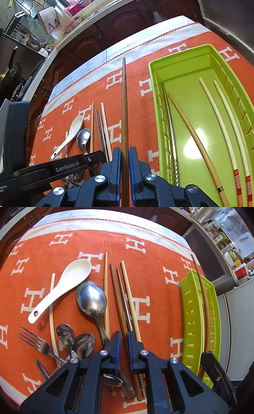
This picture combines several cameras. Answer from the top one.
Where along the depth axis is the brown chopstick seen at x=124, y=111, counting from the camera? approximately 15.1 cm
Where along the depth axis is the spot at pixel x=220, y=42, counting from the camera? approximately 22.5 cm
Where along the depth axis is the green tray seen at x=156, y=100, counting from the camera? approximately 16.8 cm
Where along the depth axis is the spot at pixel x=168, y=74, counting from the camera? approximately 23.0 cm
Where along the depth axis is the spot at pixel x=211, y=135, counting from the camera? approximately 14.6 cm
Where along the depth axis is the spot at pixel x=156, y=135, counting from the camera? approximately 19.0 cm
